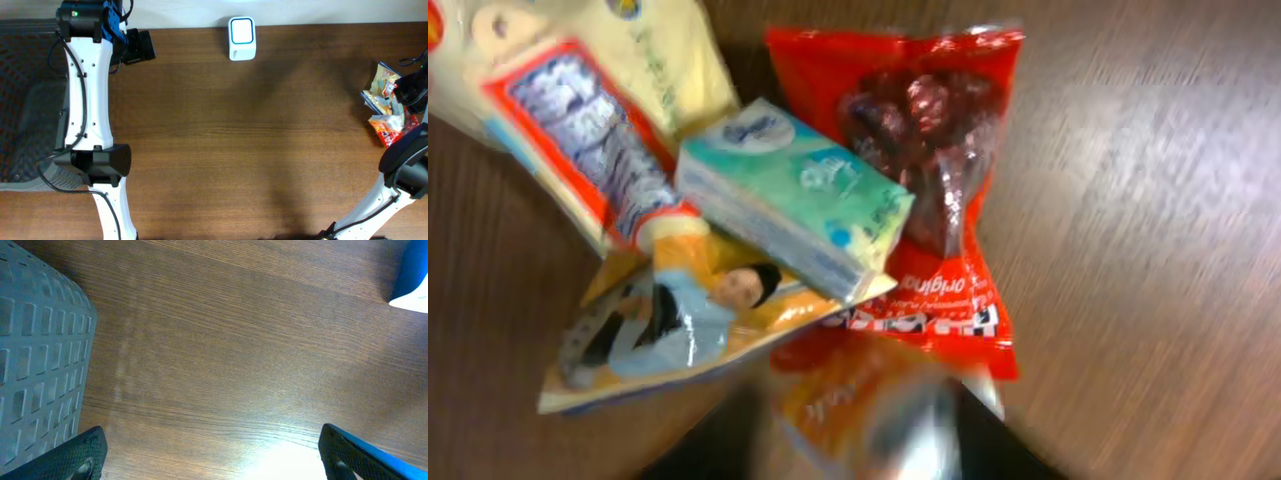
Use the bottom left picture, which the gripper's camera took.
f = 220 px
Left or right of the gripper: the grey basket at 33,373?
left
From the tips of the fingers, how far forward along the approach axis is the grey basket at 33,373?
~3.9 inches
